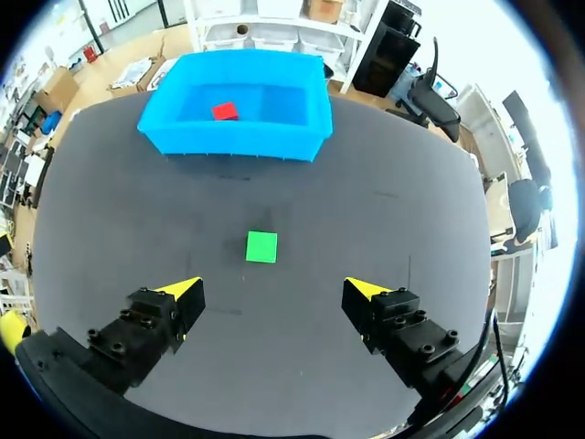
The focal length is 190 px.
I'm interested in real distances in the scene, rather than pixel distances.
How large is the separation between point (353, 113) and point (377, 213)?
17.5 centimetres

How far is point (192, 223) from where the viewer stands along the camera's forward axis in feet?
0.695

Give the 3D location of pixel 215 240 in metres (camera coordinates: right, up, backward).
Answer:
(-0.076, -0.031, -0.211)

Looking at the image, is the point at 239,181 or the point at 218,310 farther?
the point at 239,181

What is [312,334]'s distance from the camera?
0.638ft

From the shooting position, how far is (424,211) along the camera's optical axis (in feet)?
0.825

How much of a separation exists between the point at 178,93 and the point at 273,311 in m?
0.338

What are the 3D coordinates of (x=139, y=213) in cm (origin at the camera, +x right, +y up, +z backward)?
(-18.9, 0.0, -20.6)

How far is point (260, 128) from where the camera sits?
0.179 meters

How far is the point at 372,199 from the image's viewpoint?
0.245m

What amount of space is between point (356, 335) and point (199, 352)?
7.70 inches

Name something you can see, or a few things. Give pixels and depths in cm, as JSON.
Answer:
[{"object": "blue plastic box", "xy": [233, 137], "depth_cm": 20.0}, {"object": "green cube", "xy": [262, 248], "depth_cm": 18.7}]

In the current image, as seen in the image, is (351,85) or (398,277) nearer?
(398,277)

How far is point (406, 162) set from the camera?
271mm

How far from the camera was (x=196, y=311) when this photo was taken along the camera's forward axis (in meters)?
0.087

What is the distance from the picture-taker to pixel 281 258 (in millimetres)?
214

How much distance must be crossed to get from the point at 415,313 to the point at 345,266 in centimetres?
15.8
